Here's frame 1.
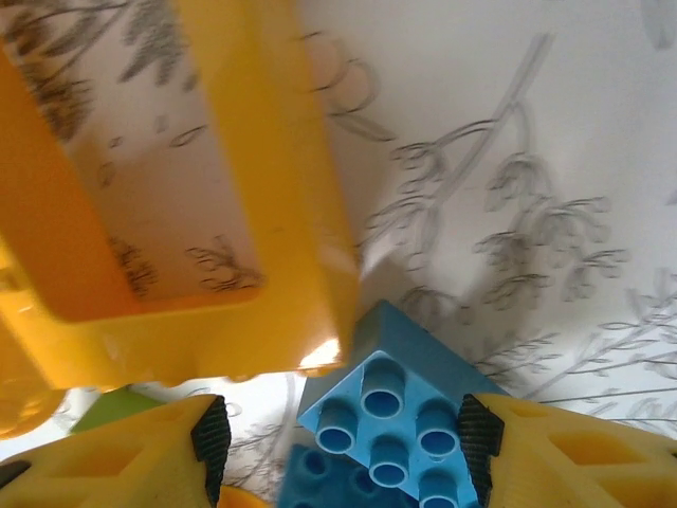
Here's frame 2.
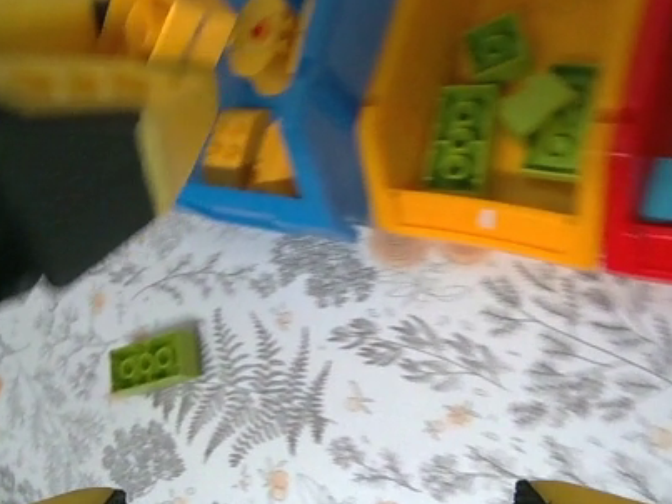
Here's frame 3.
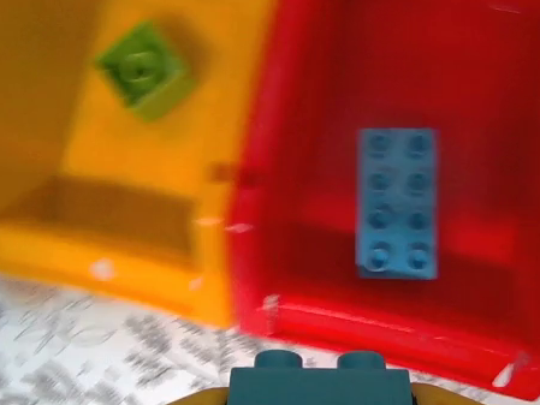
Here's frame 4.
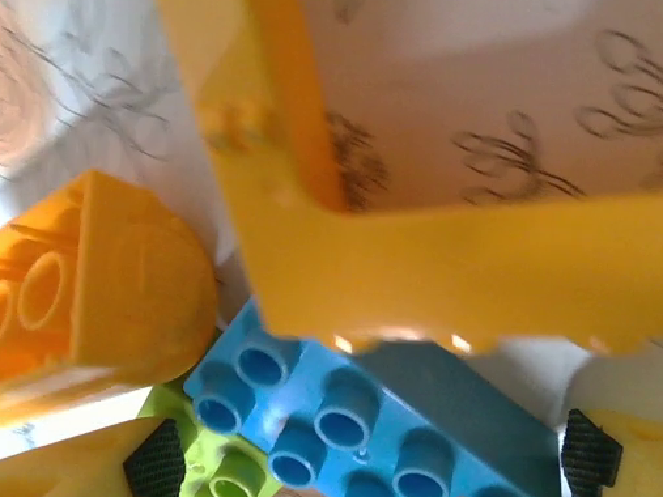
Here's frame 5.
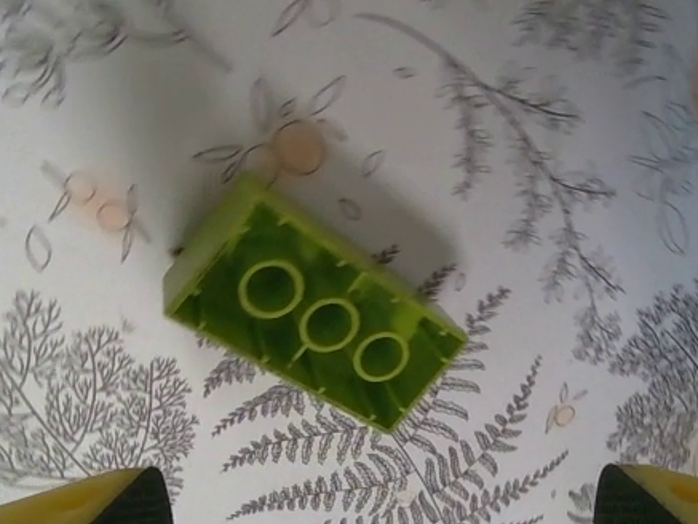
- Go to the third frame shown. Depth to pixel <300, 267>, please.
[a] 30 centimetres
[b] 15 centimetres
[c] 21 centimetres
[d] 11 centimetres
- c
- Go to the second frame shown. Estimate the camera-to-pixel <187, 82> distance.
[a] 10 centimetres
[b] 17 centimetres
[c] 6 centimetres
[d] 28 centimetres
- b
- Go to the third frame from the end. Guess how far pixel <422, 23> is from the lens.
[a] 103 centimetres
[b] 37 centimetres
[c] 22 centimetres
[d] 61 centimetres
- c
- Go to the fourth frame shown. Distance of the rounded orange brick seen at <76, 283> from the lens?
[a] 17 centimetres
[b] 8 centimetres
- b
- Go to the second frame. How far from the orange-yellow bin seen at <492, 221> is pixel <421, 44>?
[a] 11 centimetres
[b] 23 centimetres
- a
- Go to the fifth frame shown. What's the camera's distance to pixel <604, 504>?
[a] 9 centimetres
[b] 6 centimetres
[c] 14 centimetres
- a
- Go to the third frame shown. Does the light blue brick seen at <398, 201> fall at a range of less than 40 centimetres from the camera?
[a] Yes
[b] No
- a
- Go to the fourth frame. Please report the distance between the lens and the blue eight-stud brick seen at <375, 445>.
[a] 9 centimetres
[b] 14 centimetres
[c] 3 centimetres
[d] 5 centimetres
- a
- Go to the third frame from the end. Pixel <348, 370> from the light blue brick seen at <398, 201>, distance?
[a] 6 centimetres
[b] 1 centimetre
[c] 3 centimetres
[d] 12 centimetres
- d
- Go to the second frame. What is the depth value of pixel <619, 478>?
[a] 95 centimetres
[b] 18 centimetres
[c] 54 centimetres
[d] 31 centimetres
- d
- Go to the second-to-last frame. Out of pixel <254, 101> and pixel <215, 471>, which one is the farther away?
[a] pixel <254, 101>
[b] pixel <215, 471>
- b
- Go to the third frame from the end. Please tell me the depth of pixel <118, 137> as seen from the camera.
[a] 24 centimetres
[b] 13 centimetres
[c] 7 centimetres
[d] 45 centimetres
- a
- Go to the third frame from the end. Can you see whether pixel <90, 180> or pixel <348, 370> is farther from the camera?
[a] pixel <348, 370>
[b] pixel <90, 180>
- b
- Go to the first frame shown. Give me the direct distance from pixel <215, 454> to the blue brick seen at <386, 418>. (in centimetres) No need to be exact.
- 4 centimetres
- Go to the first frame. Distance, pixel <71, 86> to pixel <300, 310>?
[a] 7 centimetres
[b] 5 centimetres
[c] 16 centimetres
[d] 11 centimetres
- a
